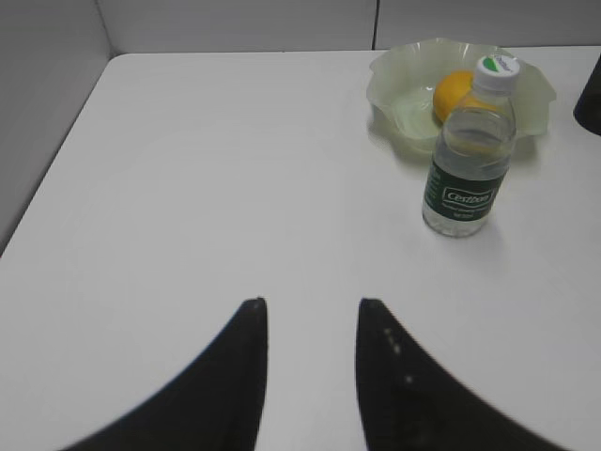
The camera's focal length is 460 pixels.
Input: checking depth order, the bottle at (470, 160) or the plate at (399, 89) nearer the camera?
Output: The bottle.
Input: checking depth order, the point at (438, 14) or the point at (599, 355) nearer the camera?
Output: The point at (599, 355).
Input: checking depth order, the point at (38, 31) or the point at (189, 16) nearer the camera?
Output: The point at (38, 31).
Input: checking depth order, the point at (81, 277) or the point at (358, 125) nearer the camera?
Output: The point at (81, 277).
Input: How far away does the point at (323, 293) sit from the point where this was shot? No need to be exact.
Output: 16 inches.
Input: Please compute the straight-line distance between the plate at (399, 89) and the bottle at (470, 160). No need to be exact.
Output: 9 inches.
